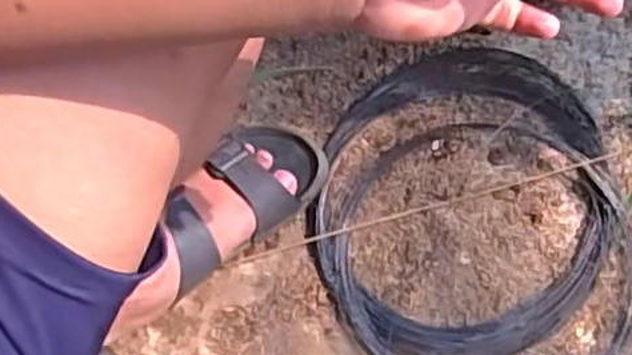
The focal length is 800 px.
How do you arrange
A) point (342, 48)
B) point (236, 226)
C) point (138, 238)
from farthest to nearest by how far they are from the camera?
point (342, 48)
point (236, 226)
point (138, 238)

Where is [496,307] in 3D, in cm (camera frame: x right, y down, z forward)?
(17.6, 12.6, 77.2)

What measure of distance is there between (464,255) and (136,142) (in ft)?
1.434

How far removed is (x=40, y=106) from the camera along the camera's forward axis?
16.24 inches

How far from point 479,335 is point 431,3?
0.493m

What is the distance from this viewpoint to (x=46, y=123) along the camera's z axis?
0.418 meters

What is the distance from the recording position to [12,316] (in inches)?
17.65

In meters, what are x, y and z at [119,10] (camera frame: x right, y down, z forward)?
(-0.082, -0.070, 0.340)

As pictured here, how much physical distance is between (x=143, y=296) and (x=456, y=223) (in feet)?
1.005

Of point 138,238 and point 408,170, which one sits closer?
point 138,238

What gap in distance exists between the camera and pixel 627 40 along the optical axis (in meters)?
0.834

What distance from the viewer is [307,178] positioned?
2.589ft

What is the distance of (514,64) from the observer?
2.713ft

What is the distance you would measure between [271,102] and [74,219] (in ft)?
1.352

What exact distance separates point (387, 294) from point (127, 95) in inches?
16.93

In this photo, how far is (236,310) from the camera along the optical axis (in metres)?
0.790

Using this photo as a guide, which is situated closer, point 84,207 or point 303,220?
point 84,207

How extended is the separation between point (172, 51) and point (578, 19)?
566 mm

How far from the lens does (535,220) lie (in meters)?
0.790

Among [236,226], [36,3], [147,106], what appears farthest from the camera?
[236,226]

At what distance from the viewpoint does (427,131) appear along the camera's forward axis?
81.0 centimetres

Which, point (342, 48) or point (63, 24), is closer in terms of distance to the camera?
point (63, 24)

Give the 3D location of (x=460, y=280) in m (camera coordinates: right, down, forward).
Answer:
(0.142, 0.101, 0.782)
